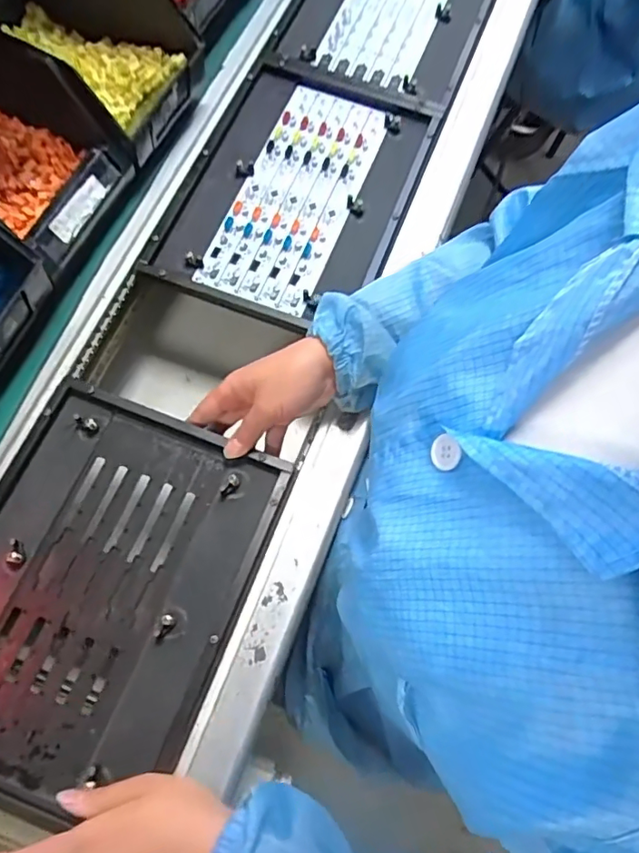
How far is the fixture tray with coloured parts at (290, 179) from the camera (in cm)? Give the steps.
Edges: (343, 95), (243, 306)
Actual size ≈ 25.4 cm
Size in pixels = √((343 − 243)² + (306 − 95)²) = 233 px
Focal length ≈ 540 px
Depth = focal length × actual size ÷ size in pixels = 540 × 25.4 ÷ 233 = 58.9 cm
